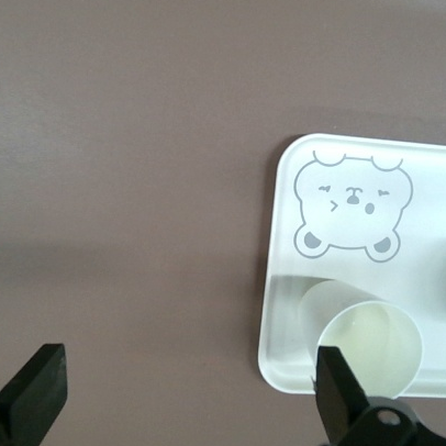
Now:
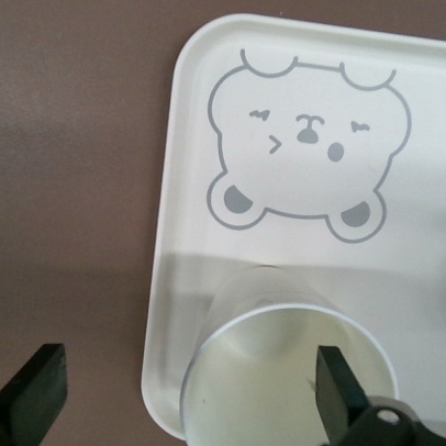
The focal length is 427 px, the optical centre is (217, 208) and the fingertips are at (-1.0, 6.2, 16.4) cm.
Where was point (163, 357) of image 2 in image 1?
[268, 341]
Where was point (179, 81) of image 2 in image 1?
[280, 173]
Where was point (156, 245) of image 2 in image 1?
[267, 271]
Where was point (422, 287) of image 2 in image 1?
[422, 287]
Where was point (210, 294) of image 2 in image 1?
[297, 299]
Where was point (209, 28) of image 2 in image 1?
[298, 142]
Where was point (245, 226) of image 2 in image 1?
[317, 256]
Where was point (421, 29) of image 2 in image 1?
[415, 136]
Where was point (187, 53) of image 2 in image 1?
[285, 157]
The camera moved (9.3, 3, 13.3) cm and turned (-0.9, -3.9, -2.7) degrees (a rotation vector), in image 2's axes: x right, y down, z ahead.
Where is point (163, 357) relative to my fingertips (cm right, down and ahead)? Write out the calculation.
Same point in image 1: (268, 341)
Lens distortion: small
Without the rotation = (268, 341) rotated by (0.9, 3.9, 2.7) degrees = (291, 338)
Parallax in x = 291 - 163 = 128 px
Pixels from centre = 291 - 217 = 74 px
Depth = (focal length * move right - pixels from centre * move ahead) / parallax = (427 * 9.3 - 74 * 13.3) / 128 = (3971.1 - 984.2) / 128 = 2986.9 / 128 = 23.3 cm
Right of the camera = (x - centre x) * depth / focal length = (163 - 217) * 23.3 / 427 = -2.9 cm
Down from the camera = (y - centre y) * depth / focal length = (357 - 208) * 23.3 / 427 = 8.1 cm
Offset = (right, down, depth) - fingertips = (-2.9, 8.1, 23.3) - (-1.0, 6.2, 16.4) = (-1.9, 1.9, 6.9) cm
Between the fingers? no
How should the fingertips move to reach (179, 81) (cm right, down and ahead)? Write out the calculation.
Same point in image 1: (280, 173)
Lens distortion: small
Without the rotation = (280, 173) rotated by (0.9, 3.9, 2.7) degrees = (312, 169)
Parallax in x = 312 - 179 = 133 px
Pixels from centre = 312 - 217 = 95 px
Depth = (focal length * move right - pixels from centre * move ahead) / parallax = (427 * 9.3 - 95 * 13.3) / 133 = (3971.1 - 1263.5) / 133 = 2707.6 / 133 = 20.4 cm
Right of the camera = (x - centre x) * depth / focal length = (179 - 217) * 20.4 / 427 = -1.8 cm
Down from the camera = (y - centre y) * depth / focal length = (81 - 208) * 20.4 / 427 = -6.1 cm
Offset = (right, down, depth) - fingertips = (-1.8, -6.1, 20.4) - (-1.0, 6.2, 16.4) = (-0.8, -12.3, 4.0) cm
Between the fingers? no
